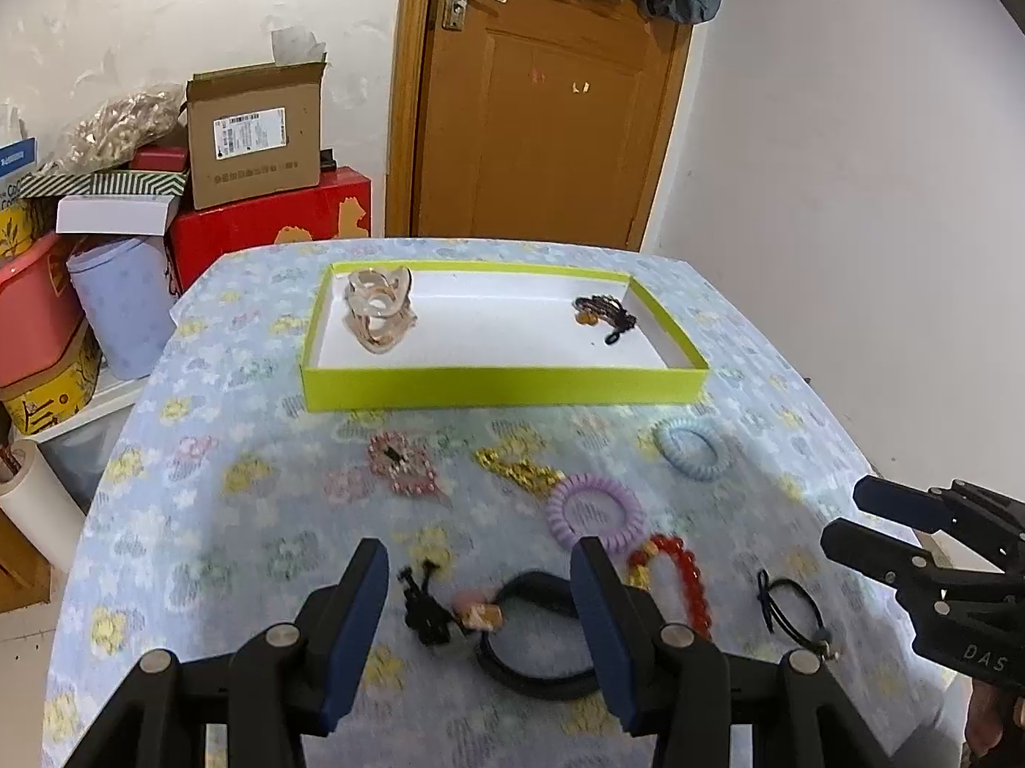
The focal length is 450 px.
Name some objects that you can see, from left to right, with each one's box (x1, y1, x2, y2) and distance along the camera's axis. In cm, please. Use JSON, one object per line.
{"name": "red box", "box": [130, 144, 189, 172], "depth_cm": 47.9}
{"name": "red box", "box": [169, 167, 370, 290], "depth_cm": 76.1}
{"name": "brown cardboard box", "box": [187, 62, 325, 209], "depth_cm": 57.9}
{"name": "green and white tray", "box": [301, 259, 708, 411], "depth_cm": 34.6}
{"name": "black hair tie", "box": [399, 564, 598, 701], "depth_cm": 17.2}
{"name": "gold bracelet", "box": [474, 448, 565, 500], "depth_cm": 24.7}
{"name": "purple coil hair tie", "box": [545, 473, 646, 555], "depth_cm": 21.7}
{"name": "red bead bracelet", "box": [628, 533, 712, 639], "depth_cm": 18.7}
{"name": "light blue hair tie", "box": [655, 418, 731, 482], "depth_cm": 28.3}
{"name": "black hair tie", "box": [757, 568, 840, 660], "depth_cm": 17.1}

